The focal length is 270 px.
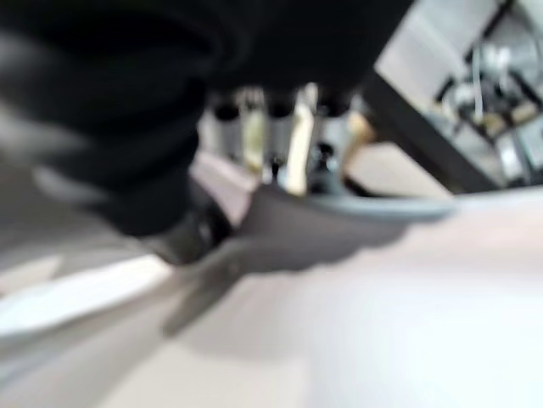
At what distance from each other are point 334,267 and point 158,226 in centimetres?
7.3

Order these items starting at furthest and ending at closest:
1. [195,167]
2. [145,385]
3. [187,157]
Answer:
1. [195,167]
2. [145,385]
3. [187,157]

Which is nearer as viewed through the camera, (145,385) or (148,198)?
(148,198)

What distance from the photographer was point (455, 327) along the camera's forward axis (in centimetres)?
10.3

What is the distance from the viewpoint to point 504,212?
12.7 cm

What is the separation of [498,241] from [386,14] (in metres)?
0.112

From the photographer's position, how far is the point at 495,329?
100 mm

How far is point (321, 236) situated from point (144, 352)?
3.49 inches

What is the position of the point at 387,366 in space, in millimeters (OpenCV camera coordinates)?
(45, 53, 94)

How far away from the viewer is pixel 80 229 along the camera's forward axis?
0.125 meters

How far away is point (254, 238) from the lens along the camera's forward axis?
0.124 m

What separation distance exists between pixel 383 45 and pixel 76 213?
0.130 meters

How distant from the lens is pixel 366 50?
0.079m

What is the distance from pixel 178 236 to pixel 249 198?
0.144 feet

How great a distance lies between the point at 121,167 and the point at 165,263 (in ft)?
0.197

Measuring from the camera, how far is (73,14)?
4.1cm

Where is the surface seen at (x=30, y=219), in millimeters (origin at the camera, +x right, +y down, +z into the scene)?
(-97, 1, 114)

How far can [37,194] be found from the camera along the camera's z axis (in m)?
0.104

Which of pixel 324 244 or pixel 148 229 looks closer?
pixel 148 229

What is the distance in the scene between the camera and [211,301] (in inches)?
4.35

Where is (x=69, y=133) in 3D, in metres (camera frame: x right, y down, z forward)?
(-0.036, -0.016, 0.052)

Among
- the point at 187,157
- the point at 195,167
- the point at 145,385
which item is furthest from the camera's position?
the point at 195,167

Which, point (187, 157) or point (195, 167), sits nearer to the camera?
point (187, 157)
